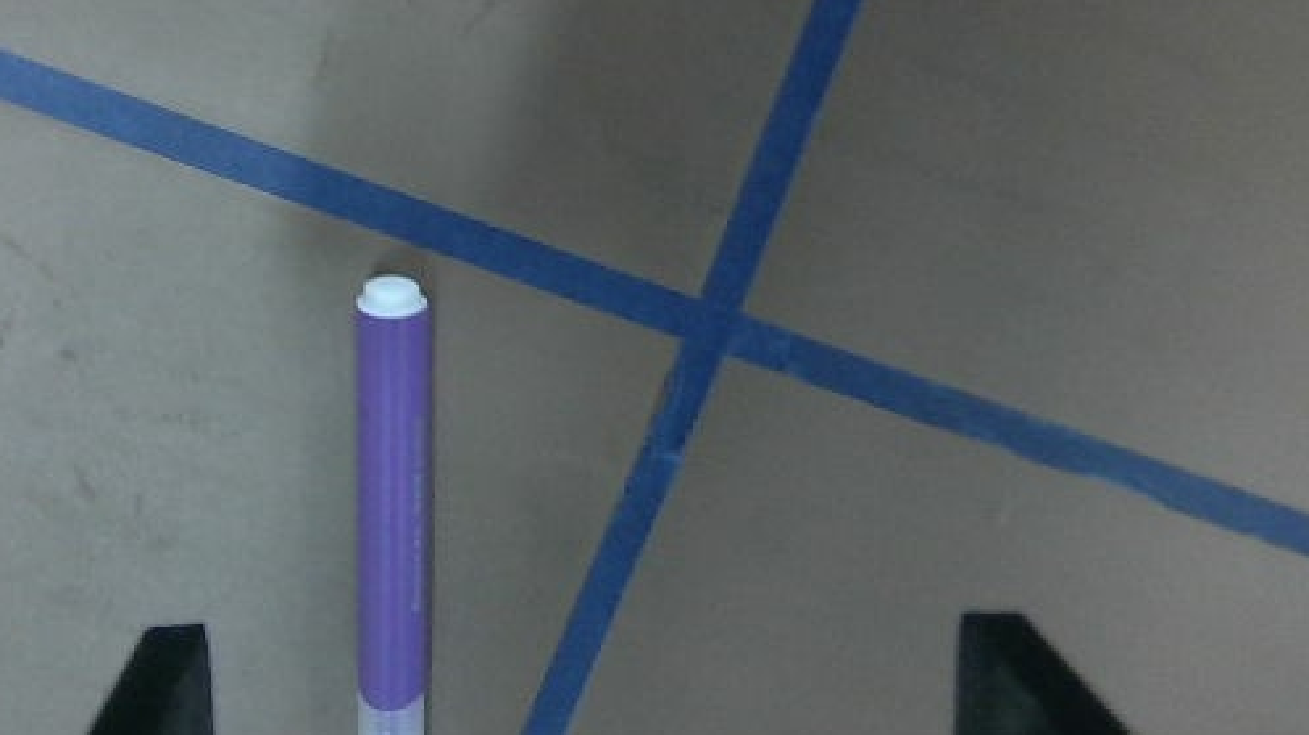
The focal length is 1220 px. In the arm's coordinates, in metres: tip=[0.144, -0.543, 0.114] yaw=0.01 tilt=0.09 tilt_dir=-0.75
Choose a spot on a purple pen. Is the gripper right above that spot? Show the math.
Purple pen: at (396, 327)
Where the gripper would land: (504, 371)
Offset right in the picture ≈ -0.024 m
Offset up in the picture ≈ 0.014 m
Picture right, in the arm's axes = (cos(yaw), sin(yaw)) = (cos(0.01), sin(0.01)) = (1.000, 0.010)
Picture up, in the arm's axes = (-sin(yaw), cos(yaw)) = (-0.010, 1.000)
Move = offset right × picture right + offset up × picture up = -0.024 × (1.000, 0.010) + 0.014 × (-0.010, 1.000) = (-0.024, 0.014) m
Target = tip + move = (0.144, -0.543) + (-0.024, 0.014) = (0.120, -0.529) m
Length of the move = √((-0.024)² + 0.014²) = 0.028 m
Lined up (within 0.02 m)? 0.028 ≥ 0.02, so no
